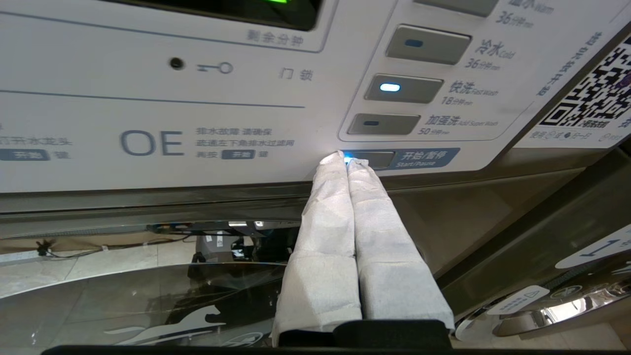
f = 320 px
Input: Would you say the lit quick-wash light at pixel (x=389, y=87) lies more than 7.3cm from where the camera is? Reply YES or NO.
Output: YES
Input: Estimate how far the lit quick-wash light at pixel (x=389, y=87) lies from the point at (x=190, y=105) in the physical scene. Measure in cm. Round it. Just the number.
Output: 6
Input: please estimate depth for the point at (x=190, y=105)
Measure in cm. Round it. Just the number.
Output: 9
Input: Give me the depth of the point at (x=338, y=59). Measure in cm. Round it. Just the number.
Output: 9
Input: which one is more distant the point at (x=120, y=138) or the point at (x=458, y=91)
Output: point at (x=458, y=91)
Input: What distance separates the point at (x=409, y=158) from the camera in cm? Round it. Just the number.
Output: 14
